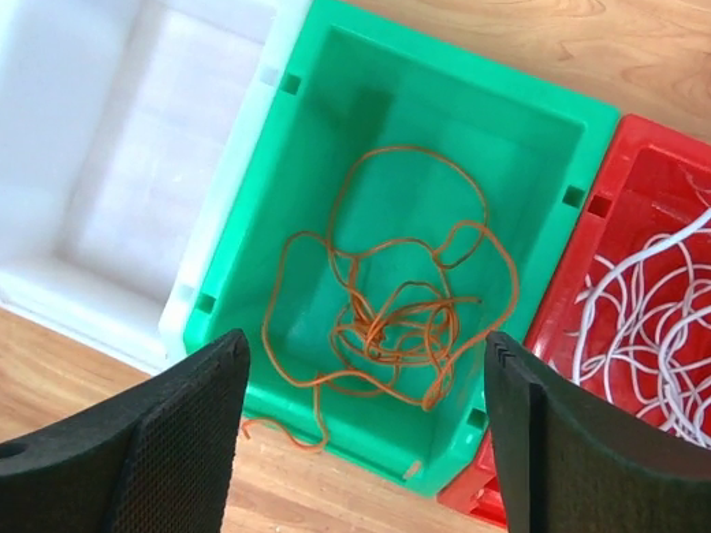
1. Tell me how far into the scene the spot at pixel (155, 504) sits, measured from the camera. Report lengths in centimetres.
9.2 centimeters
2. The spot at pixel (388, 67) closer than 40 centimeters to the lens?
yes
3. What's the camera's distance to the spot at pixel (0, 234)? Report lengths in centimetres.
28.0 centimeters
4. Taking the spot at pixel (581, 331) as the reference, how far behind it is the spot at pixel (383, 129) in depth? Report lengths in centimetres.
6.5 centimeters
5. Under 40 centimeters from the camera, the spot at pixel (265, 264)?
yes
